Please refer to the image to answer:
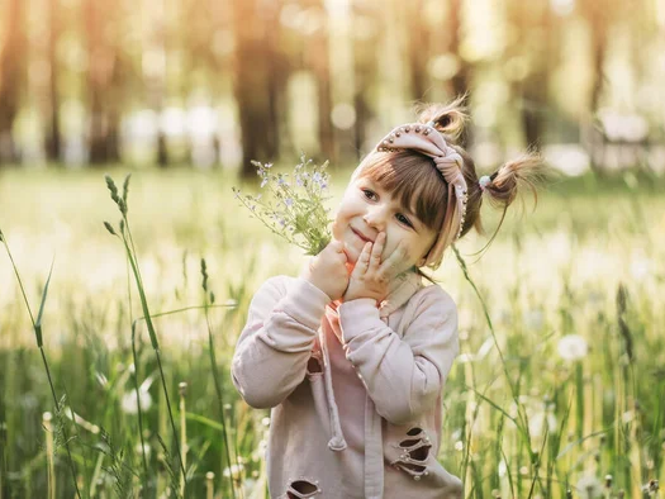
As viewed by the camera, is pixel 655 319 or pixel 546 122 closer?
pixel 655 319

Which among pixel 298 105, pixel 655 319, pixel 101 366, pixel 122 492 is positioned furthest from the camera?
pixel 298 105

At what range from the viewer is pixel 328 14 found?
24673mm

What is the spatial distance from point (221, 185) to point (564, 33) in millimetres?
24152

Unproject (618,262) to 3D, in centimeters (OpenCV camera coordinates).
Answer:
(148, 7, 505)

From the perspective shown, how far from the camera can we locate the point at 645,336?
11.5 feet

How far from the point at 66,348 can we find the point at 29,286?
2156 millimetres

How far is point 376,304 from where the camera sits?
6.39ft

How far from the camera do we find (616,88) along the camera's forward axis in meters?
3.02

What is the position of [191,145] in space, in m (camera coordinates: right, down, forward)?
(-5.05, -3.75, 34.93)

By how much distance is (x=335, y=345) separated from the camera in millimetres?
1917

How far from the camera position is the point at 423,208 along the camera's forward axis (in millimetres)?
1887

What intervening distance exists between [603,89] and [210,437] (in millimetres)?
1593

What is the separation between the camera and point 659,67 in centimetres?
1738

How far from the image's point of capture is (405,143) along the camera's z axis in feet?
6.33

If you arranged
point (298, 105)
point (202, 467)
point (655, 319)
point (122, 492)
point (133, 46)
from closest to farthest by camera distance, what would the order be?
point (122, 492) → point (202, 467) → point (655, 319) → point (133, 46) → point (298, 105)

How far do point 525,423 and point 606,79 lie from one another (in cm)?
126

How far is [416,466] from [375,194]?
1.74 feet

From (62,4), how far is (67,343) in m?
24.5

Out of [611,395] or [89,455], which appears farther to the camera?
[611,395]

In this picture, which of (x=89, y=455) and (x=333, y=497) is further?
(x=89, y=455)

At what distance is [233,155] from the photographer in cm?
3255

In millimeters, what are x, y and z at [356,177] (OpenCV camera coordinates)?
(49, -145, 1971)
